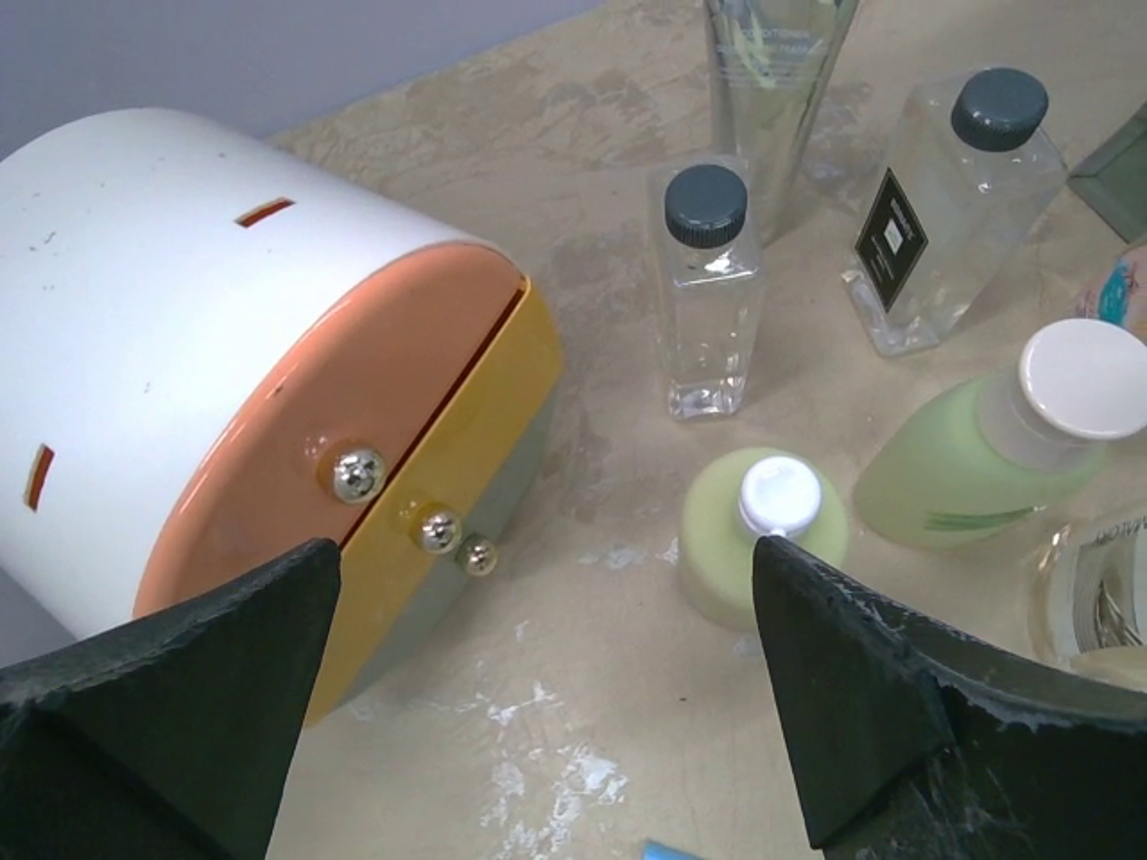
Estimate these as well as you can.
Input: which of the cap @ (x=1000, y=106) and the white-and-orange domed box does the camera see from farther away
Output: cap
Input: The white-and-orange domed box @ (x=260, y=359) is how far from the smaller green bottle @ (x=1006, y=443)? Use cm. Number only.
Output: 27.9
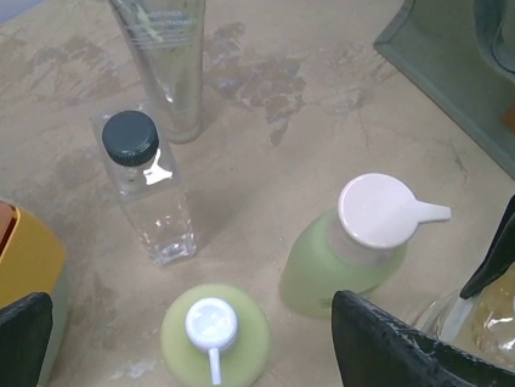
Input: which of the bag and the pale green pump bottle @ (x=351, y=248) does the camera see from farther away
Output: bag
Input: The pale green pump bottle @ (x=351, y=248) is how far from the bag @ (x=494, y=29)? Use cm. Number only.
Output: 22.6
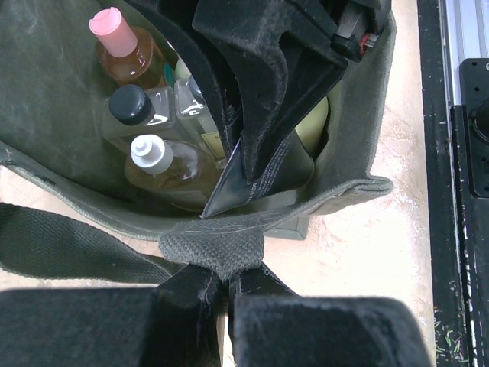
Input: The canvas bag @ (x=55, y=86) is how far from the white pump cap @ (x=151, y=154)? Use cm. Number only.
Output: 10.8
